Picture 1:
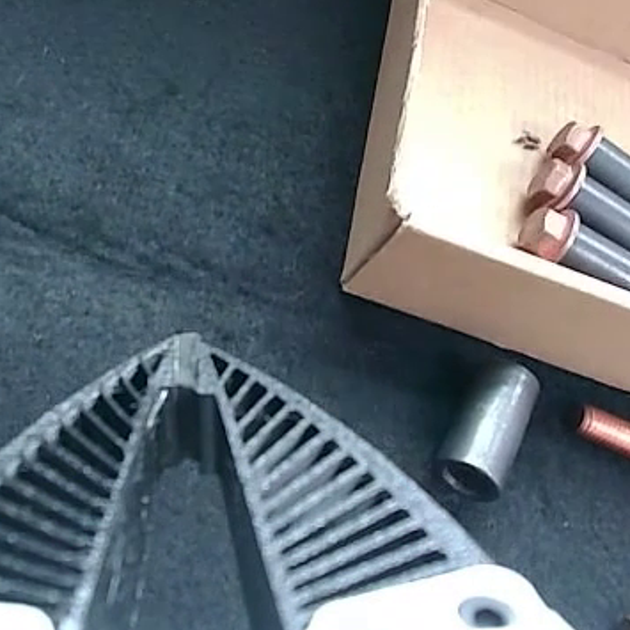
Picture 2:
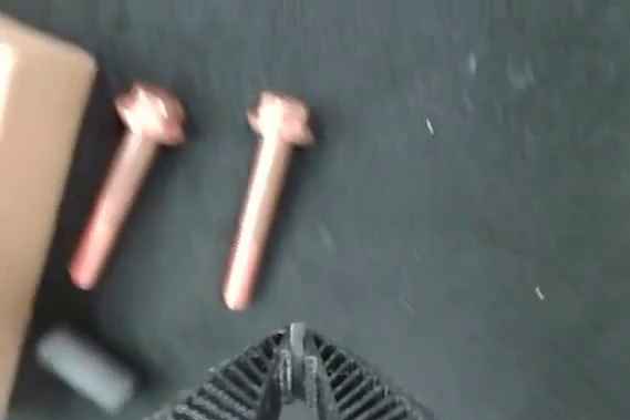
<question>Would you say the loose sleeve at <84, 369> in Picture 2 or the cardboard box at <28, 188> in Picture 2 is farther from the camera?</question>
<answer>the loose sleeve</answer>
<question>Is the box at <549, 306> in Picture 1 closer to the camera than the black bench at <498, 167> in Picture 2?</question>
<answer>no</answer>
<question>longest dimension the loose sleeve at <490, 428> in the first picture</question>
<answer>about 3.7cm</answer>
